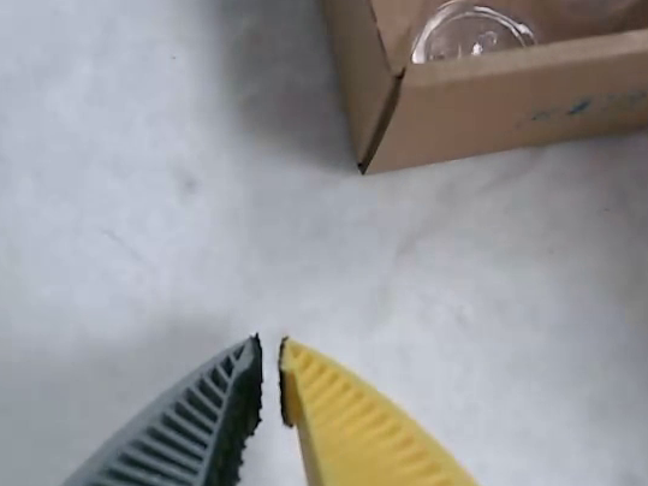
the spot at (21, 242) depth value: 14.4 cm
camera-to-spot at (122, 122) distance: 15.4 cm
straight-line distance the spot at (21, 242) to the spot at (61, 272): 1.4 cm
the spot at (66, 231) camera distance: 14.6 cm
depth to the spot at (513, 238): 15.9 cm
